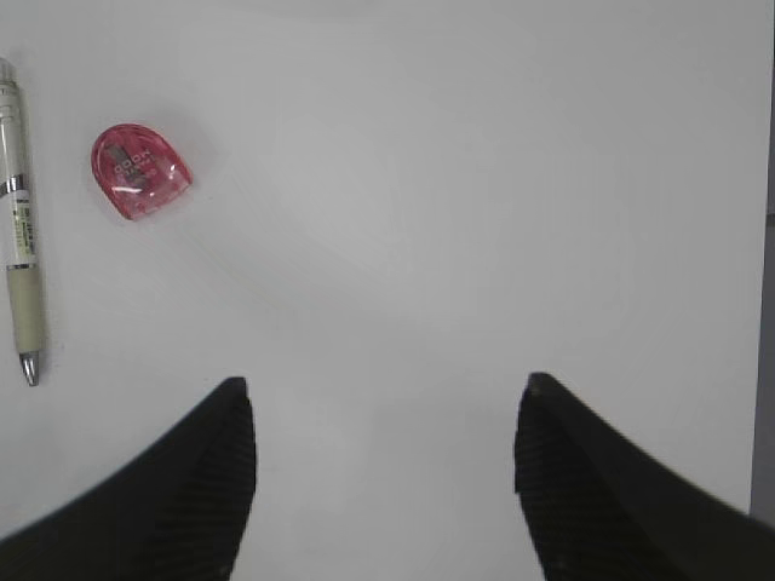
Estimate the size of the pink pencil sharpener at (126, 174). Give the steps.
Actual size ≈ 3.6 cm
Edges: (103, 191), (168, 144)
Size in the image = √((168 - 103)² + (191 - 144)²) = 80 px
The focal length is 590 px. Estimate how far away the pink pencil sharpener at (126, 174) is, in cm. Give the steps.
Distance from the camera = focal length × actual size / size in the image = 590 × 3.6 / 80 = 26.6 cm
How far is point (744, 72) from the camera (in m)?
0.397
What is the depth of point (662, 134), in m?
0.378
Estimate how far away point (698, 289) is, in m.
0.384
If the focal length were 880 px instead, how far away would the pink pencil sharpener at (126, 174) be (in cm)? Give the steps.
Distance from the camera = focal length × actual size / size in the image = 880 × 3.6 / 80 = 39.6 cm
